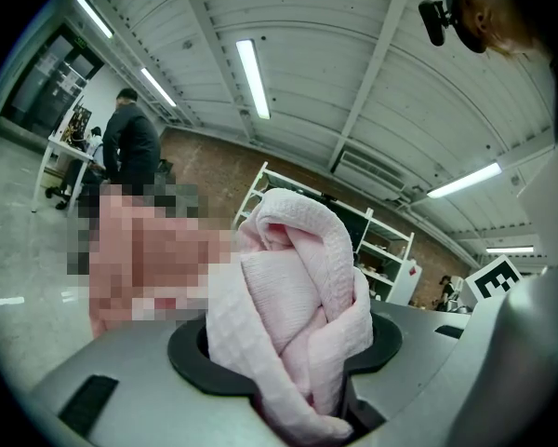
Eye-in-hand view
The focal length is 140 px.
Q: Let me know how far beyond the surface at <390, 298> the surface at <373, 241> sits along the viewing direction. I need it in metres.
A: 0.59 m
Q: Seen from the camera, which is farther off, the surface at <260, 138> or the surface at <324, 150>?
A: The surface at <260, 138>
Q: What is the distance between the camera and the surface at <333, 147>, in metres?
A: 2.39 m
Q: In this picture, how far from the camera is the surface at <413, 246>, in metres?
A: 2.49 m
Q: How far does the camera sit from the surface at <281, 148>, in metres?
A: 3.04 m
